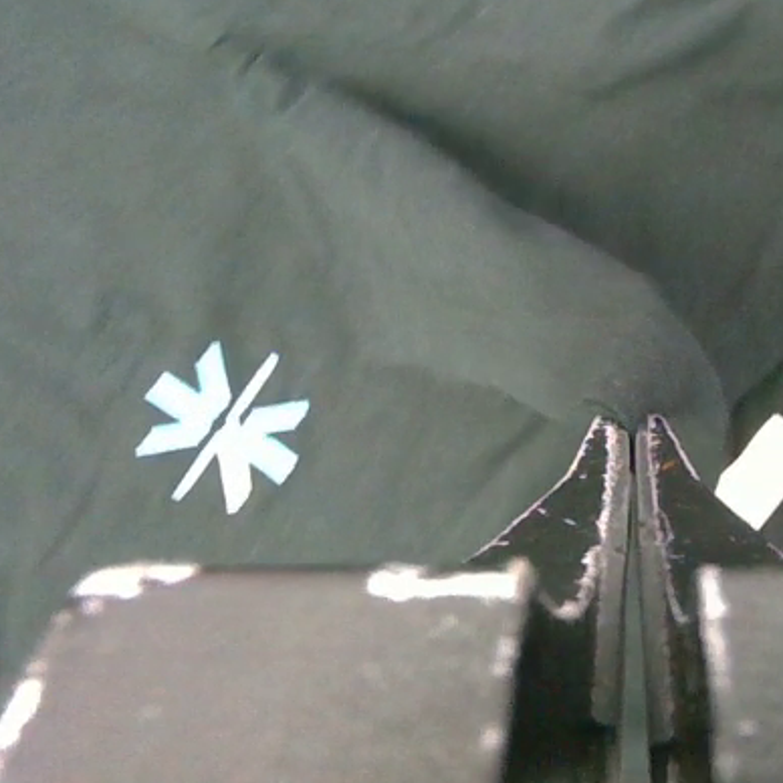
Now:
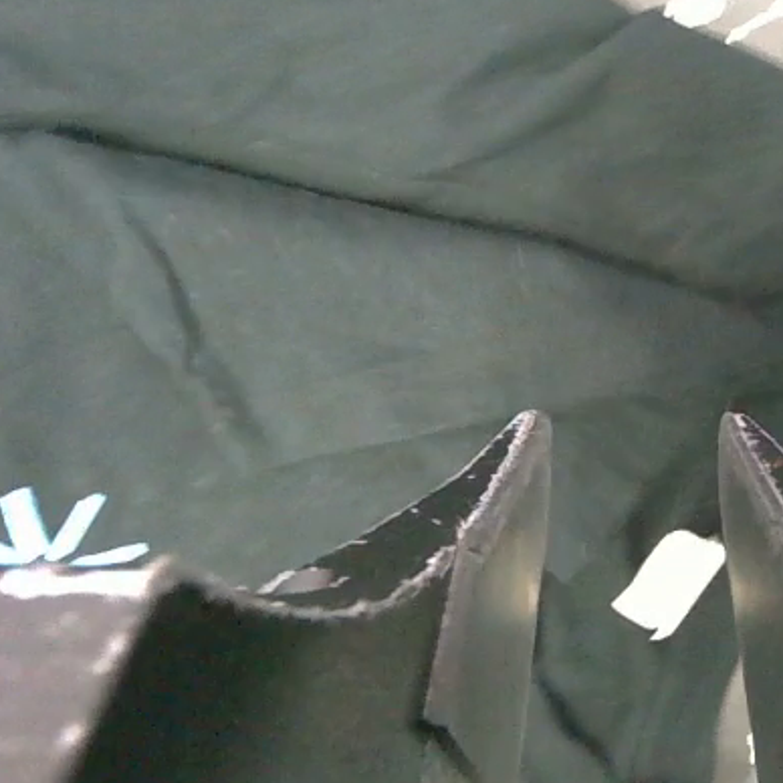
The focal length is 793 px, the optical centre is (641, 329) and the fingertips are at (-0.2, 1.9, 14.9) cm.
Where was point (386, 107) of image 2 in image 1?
[555, 35]
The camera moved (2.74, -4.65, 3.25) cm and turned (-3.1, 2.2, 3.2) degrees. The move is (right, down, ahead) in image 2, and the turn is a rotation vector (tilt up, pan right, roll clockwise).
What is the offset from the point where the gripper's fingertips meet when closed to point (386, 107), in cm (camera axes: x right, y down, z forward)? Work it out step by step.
Same point in image 1: (555, 35)
Lens distortion: small
Corrected for the turn = (555, 35) rotated by (3.1, -2.2, -3.2) degrees = (504, -10)
Parallax in x = 504 - 386 = 118 px
Pixels from centre = 504 - 641 = -137 px
Depth = (focal length * move right - pixels from centre * move ahead) / parallax = (793 * 2.74 - (-137) * 3.25) / 118 = (2172.82 - (-445.25)) / 118 = 2618.07 / 118 = 22.2 cm
Right of the camera = (x - centre x) * depth / focal length = (386 - 641) * 22.2 / 793 = -7.1 cm
Down from the camera = (y - centre y) * depth / focal length = (107 - 329) * 22.2 / 793 = -6.2 cm
Offset = (right, down, depth) - fingertips = (-7.1, -6.2, 22.2) - (-0.2, 1.9, 14.9) = (-6.9, -8.1, 7.3) cm
Between the fingers? no
